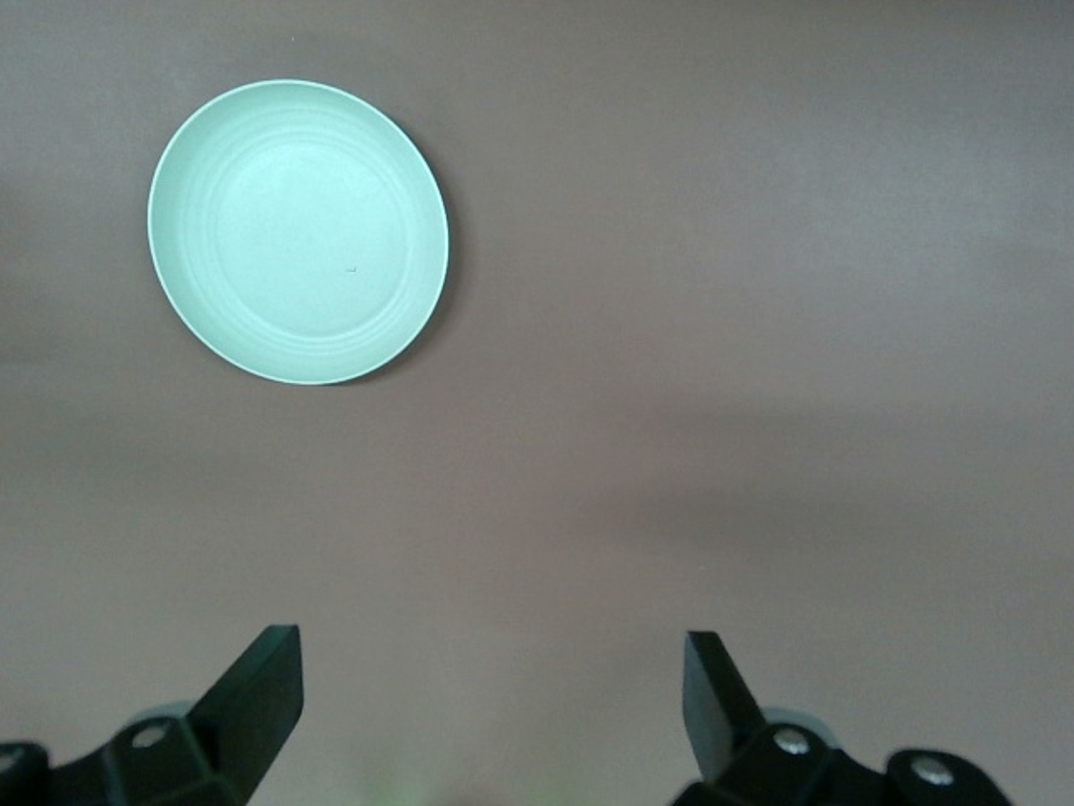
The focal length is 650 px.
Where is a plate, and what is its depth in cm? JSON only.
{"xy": [299, 219], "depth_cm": 51.0}
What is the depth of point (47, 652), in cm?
59.2
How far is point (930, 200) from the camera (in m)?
0.535
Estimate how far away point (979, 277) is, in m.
0.552
